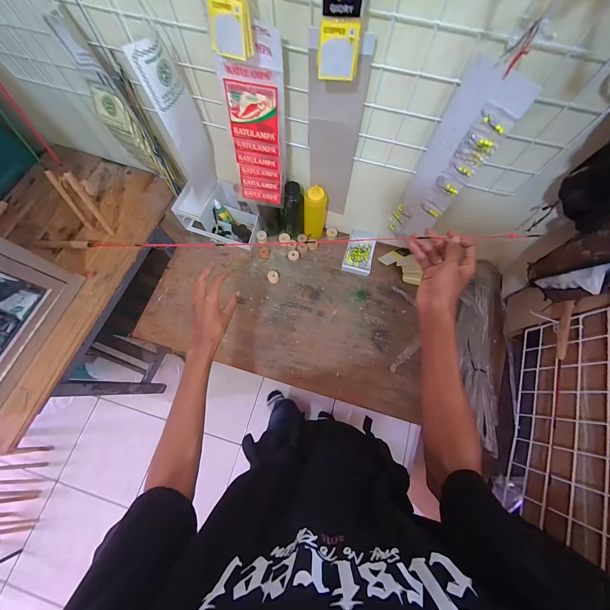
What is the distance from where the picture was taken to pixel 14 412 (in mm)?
604

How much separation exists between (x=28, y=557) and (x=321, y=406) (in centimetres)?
146.8

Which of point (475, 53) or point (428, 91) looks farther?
point (428, 91)

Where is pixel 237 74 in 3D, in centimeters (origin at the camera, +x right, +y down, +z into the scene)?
(-11.8, -40.1, 46.1)

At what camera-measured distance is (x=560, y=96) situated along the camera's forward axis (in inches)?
14.99

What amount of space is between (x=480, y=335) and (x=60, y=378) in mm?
1071

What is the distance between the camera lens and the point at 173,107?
1.685 feet

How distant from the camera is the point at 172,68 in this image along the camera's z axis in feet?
1.566

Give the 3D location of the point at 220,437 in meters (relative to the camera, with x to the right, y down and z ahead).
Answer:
(-0.424, 0.664, 1.326)

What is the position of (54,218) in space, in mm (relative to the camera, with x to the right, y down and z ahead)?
(-739, -255, 780)

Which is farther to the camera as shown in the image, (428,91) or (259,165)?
(259,165)

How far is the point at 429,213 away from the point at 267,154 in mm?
379

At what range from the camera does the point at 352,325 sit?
761 millimetres

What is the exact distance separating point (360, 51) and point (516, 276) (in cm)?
73.9

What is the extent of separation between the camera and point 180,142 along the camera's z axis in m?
0.569

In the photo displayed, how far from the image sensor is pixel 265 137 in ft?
1.768

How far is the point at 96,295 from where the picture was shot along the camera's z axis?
69.8cm

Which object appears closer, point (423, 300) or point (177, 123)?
point (423, 300)

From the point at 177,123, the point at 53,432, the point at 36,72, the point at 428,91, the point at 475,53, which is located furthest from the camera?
the point at 53,432

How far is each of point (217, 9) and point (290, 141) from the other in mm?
243

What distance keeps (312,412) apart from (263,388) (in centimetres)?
28.4

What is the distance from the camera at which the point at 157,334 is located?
742mm

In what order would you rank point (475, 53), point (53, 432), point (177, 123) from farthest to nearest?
1. point (53, 432)
2. point (177, 123)
3. point (475, 53)
